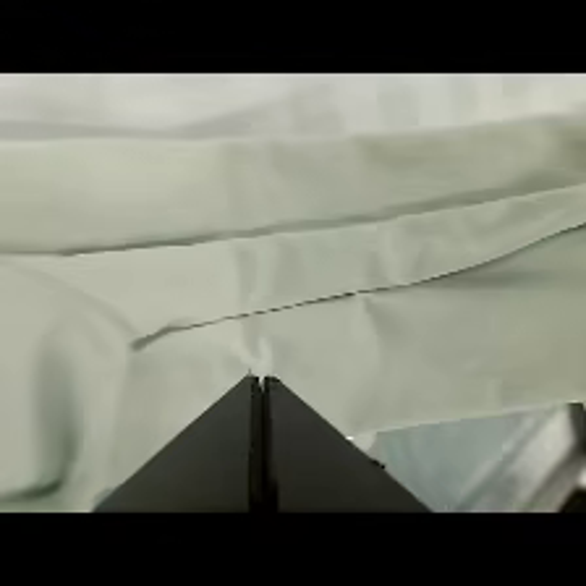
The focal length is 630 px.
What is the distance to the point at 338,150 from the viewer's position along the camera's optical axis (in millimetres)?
406

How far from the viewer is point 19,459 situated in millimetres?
286

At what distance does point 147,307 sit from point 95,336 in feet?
0.11

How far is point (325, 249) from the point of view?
1.324ft

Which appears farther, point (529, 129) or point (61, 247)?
point (529, 129)

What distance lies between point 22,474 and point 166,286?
0.386 feet

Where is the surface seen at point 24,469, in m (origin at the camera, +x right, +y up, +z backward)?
(-0.114, -0.076, -0.288)

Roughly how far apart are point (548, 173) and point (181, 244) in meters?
0.30

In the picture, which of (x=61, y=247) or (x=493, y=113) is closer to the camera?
(x=61, y=247)

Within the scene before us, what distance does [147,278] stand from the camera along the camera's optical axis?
33.6 cm

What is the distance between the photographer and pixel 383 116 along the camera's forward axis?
0.43 m

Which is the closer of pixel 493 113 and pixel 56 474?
pixel 56 474

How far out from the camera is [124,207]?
0.32m

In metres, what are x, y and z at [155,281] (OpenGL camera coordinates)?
(-0.063, 0.012, -0.338)

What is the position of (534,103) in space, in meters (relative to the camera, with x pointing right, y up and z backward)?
(0.227, 0.174, -0.545)

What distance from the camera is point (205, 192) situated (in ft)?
1.15

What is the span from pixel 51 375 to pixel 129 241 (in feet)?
0.25

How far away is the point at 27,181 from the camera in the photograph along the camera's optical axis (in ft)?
0.94

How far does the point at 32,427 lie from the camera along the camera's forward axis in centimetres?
29.0

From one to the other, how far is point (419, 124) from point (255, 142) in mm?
150
